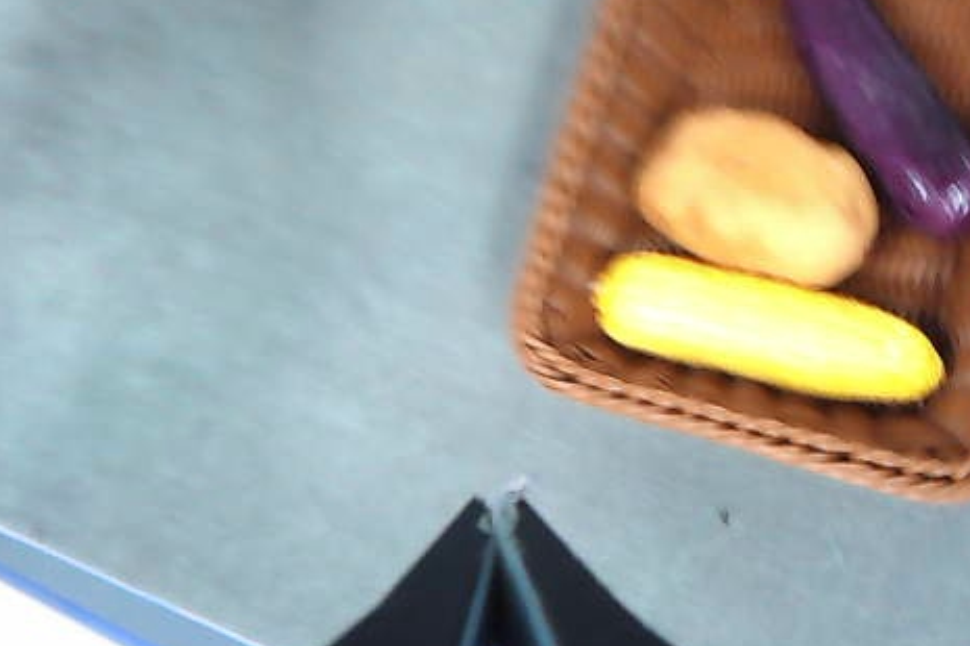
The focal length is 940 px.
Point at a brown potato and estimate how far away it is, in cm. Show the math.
Location: (754, 194)
Edges: (657, 146), (866, 250)
Apparent size = √((866 - 657)² + (250 - 146)²) = 233 px
True size ≈ 9.0 cm
Distance from the camera = focal length · true size / apparent size = 940 · 9.0 / 233 = 36.3 cm
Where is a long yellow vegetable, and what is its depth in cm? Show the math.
Location: (768, 330)
Edges: (597, 289), (942, 373)
Apparent size = √((942 - 597)² + (373 - 289)²) = 355 px
True size ≈ 13.4 cm
Distance from the camera = focal length · true size / apparent size = 940 · 13.4 / 355 = 35.5 cm
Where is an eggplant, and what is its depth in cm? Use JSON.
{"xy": [902, 132], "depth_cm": 36.3}
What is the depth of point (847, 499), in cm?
39.0
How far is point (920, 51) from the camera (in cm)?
41.6
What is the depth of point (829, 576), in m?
0.385
